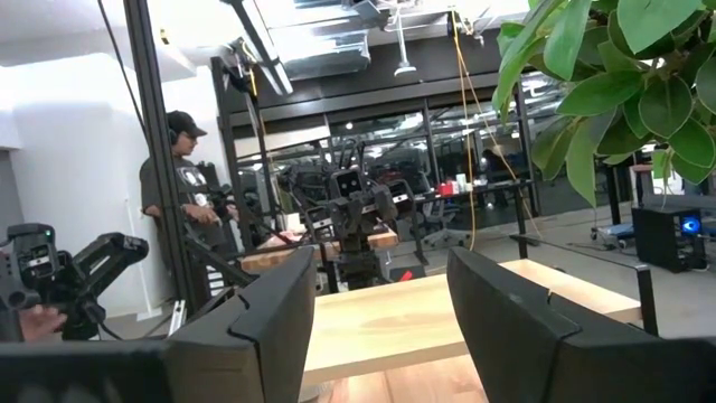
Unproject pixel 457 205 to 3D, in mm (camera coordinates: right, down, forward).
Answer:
(1357, 104, 4893)

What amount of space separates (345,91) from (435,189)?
6.319 feet

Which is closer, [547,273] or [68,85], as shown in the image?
[547,273]

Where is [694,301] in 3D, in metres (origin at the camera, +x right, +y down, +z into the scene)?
(2.211, 0.681, 2.355)

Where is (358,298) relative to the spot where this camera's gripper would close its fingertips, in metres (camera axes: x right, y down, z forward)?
(-0.007, 0.105, 0.339)

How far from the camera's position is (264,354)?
63 mm

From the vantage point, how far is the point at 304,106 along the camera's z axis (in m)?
5.184

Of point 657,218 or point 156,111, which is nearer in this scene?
point 156,111

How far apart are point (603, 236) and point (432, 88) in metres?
2.827

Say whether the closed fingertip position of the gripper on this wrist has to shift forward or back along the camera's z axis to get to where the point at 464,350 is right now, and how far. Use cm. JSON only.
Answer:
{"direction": "forward", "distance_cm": 18.6}

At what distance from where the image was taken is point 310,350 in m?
0.325

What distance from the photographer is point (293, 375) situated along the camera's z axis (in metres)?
0.081

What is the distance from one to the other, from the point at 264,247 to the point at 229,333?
2061 millimetres

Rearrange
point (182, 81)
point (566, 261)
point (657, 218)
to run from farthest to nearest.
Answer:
1. point (182, 81)
2. point (566, 261)
3. point (657, 218)

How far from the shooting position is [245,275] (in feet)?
2.496

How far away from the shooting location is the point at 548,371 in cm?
6.1

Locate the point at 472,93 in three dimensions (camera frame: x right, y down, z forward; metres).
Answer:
(1.658, -1.479, 5.159)

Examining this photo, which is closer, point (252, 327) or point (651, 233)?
point (252, 327)

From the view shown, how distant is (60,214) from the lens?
10.933 ft

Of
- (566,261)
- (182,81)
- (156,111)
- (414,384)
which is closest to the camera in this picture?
(414,384)

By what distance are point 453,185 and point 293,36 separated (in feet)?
8.317

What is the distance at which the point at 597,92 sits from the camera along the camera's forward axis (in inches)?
6.43

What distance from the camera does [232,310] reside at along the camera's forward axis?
68mm

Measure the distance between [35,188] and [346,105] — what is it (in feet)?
11.780

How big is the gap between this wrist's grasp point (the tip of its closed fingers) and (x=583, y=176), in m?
0.140

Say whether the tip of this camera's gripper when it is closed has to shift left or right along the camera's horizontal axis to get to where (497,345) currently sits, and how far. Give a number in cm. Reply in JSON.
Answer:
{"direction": "right", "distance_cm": 2.0}

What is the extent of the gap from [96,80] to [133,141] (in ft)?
2.127
